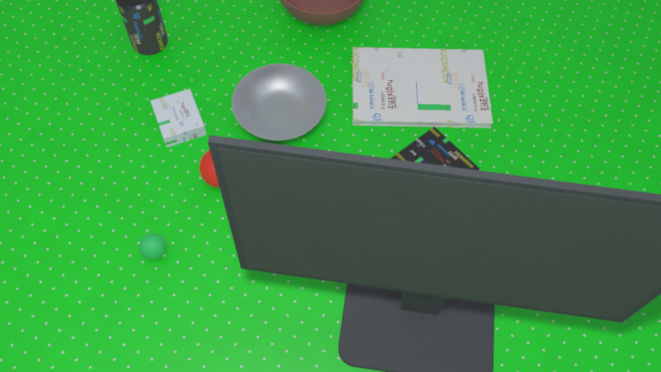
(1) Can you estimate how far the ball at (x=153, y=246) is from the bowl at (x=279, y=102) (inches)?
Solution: 13.3 inches
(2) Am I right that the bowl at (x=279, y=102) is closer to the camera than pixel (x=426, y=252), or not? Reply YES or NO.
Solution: NO
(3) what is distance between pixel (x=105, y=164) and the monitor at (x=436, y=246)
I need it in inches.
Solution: 23.9 inches
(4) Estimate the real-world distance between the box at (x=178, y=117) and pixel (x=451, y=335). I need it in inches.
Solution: 22.0 inches
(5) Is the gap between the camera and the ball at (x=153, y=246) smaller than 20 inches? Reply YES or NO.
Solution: NO
